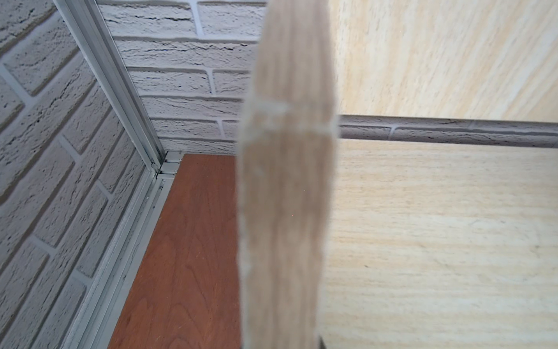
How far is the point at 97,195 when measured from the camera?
1.392 ft

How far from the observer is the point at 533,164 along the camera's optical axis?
17.6 centimetres

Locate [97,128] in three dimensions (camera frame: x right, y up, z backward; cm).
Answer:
(-28.6, 6.7, -42.1)

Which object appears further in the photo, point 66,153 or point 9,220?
point 66,153

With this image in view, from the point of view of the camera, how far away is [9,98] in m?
0.293

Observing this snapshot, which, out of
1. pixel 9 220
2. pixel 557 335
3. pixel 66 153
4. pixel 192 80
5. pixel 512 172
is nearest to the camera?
pixel 557 335

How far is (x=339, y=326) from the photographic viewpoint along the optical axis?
0.121 metres

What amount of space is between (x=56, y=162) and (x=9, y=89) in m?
0.092

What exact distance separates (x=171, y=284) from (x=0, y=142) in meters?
0.249

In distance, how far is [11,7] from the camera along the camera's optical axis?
0.292 metres

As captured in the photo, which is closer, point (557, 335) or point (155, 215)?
point (557, 335)

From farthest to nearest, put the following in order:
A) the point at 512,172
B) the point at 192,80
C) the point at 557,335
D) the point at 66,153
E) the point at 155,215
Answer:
the point at 155,215 > the point at 192,80 > the point at 66,153 > the point at 512,172 > the point at 557,335

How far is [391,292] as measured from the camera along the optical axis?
0.415 ft

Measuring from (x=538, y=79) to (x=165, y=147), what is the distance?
56.6 centimetres

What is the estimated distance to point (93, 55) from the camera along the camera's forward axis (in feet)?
1.289

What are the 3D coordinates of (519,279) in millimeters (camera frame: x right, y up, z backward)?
(120, -49, -127)

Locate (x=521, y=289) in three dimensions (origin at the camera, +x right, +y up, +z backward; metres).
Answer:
(0.119, -0.053, -0.124)

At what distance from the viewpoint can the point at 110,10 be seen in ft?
1.239

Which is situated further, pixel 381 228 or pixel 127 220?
pixel 127 220

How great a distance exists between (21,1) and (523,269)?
0.502 meters

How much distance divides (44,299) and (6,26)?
304mm

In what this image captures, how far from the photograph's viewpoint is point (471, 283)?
0.415 ft
